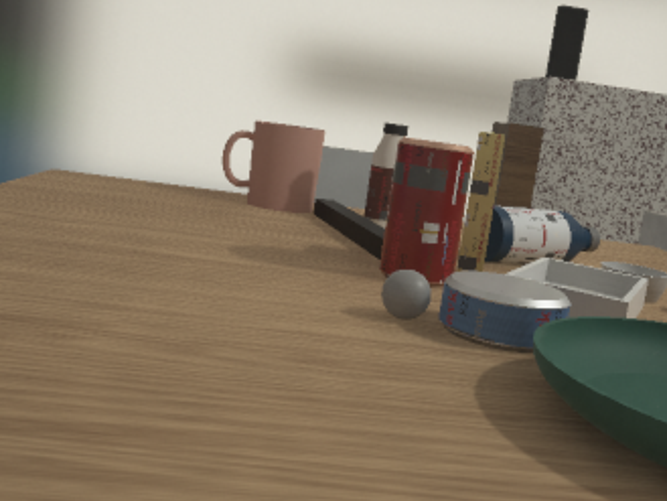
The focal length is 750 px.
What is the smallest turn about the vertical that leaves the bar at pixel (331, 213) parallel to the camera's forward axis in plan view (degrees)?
17

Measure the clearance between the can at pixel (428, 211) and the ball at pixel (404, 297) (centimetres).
9.6

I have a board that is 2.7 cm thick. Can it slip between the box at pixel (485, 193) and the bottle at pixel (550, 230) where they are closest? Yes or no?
yes

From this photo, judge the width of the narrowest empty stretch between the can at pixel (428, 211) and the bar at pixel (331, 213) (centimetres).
3.0

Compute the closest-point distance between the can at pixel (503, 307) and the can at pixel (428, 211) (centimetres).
8.1

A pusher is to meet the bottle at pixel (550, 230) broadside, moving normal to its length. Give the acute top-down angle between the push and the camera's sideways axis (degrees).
59

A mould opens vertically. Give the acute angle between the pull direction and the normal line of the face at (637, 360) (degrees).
33

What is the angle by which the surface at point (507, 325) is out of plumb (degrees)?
0

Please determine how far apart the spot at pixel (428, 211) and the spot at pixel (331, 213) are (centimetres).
29.9

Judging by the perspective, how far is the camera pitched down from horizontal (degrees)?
10

